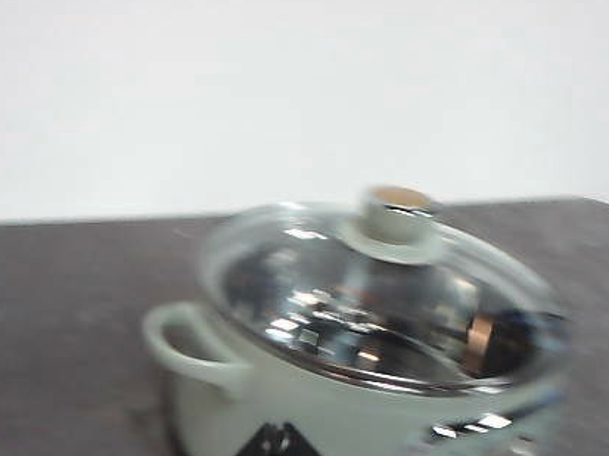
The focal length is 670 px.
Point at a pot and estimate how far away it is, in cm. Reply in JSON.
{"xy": [423, 424], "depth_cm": 33.2}
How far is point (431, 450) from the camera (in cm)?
33.5
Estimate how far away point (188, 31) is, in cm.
70.1
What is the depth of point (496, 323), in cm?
45.8
